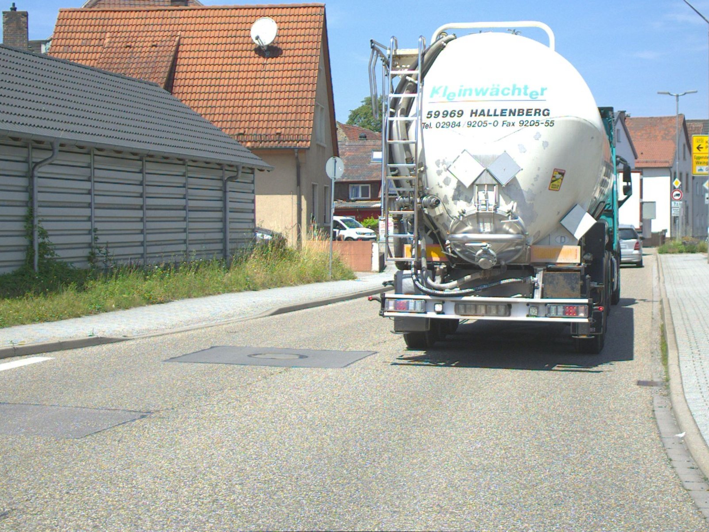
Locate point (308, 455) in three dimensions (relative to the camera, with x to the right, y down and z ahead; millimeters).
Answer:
(-325, 1313, 10617)

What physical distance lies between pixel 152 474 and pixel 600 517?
2873mm

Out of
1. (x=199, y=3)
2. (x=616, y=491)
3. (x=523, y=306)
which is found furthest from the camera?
(x=199, y=3)

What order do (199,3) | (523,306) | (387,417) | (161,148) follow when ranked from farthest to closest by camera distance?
(199,3)
(161,148)
(523,306)
(387,417)

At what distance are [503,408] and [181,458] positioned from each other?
431cm

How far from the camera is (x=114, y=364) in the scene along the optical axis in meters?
17.0

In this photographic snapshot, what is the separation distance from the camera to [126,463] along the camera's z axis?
32.8 ft

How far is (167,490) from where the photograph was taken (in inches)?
356

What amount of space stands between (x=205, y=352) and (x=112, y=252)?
1065 cm

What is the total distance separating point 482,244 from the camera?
16104 mm

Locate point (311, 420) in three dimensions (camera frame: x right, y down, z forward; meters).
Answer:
(-0.36, 1.28, 12.67)

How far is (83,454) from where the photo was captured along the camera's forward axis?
408 inches

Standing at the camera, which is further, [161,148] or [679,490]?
[161,148]

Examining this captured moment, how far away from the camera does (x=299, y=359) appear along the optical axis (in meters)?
18.0

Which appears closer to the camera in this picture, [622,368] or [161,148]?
[622,368]

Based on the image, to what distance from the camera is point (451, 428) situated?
40.2 feet

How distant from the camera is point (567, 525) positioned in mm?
8300

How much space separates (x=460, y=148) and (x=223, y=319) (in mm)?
8964

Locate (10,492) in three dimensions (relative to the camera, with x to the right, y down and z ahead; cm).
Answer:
(-200, 131, 881)

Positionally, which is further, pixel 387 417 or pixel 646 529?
pixel 387 417

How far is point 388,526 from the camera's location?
8121 millimetres

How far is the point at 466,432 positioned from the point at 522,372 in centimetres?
518

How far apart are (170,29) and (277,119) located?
20.1ft
